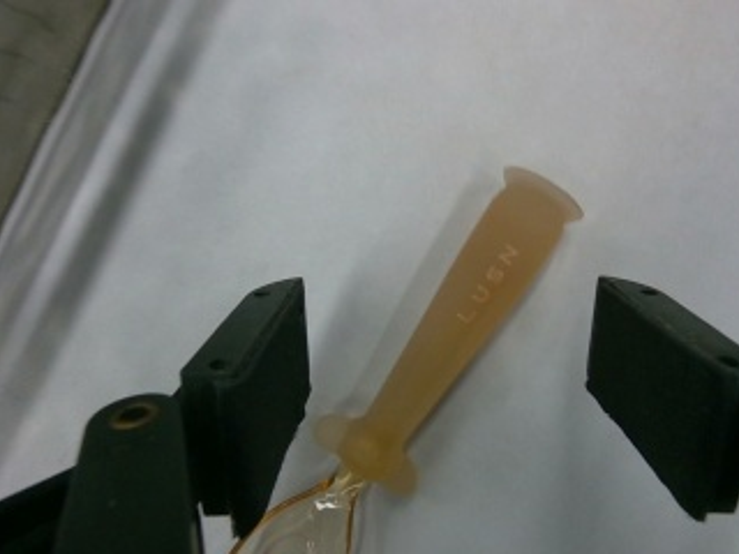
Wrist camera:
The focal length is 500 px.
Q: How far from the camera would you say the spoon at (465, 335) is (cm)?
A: 11.7 cm
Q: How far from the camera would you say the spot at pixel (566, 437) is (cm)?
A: 12.2 cm
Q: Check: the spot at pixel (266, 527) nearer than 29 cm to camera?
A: Yes
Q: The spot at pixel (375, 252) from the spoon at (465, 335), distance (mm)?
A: 31 mm
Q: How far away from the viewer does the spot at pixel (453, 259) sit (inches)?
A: 4.9 in
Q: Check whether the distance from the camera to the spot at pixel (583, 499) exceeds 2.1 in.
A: Yes
